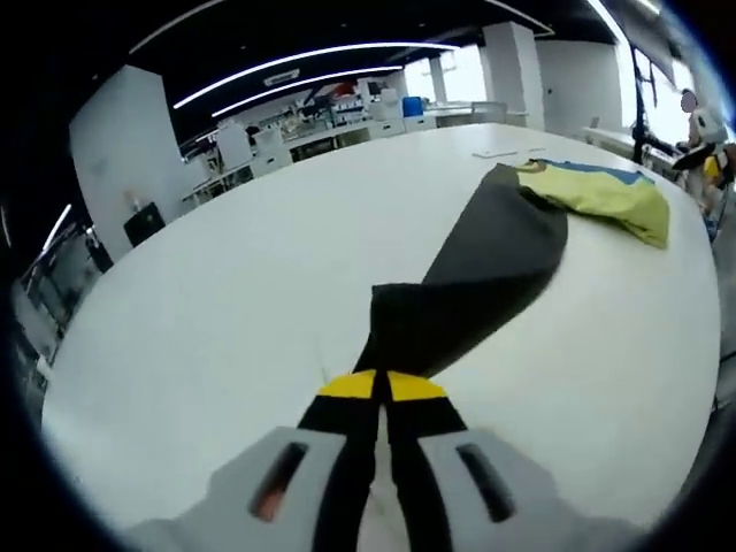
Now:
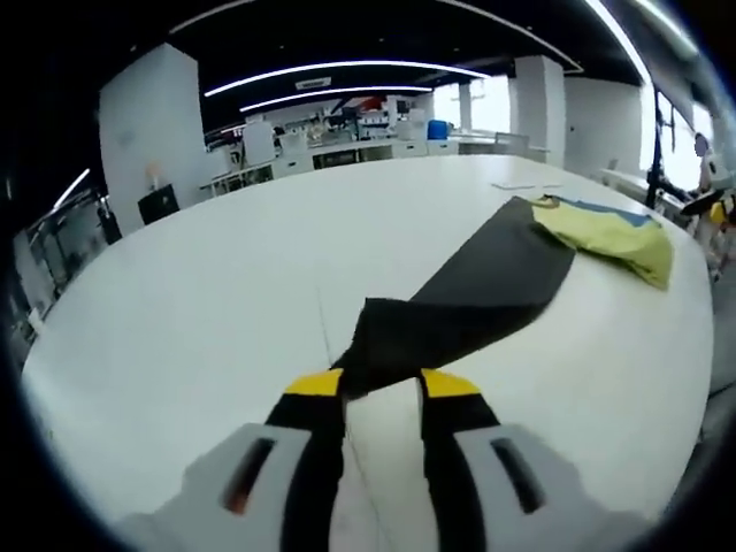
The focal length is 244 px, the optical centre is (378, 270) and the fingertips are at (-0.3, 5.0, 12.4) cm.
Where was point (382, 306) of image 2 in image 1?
[393, 292]
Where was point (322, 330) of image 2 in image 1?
[327, 329]
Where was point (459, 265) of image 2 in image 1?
[460, 238]
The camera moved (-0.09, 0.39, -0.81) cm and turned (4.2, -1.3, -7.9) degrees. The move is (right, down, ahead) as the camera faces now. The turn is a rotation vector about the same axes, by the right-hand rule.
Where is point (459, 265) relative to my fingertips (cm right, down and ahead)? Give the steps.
Match in image 1: (460, 238)
Lens distortion: small
Corrected for the turn = (460, 238) rotated by (-4.2, 1.3, 7.9) degrees = (468, 268)
Shift in x = 468 - 459 = 9 px, too small to triangulate
Estimated depth ~ 25.6 cm
Right of the camera ~ 8.8 cm
Down from the camera ~ -0.6 cm
Offset = (right, down, depth) - fingertips = (8.8, -0.6, 25.6) - (-0.3, 5.0, 12.4) = (9.1, -5.6, 13.2) cm
Is that point where the fingertips would close? no
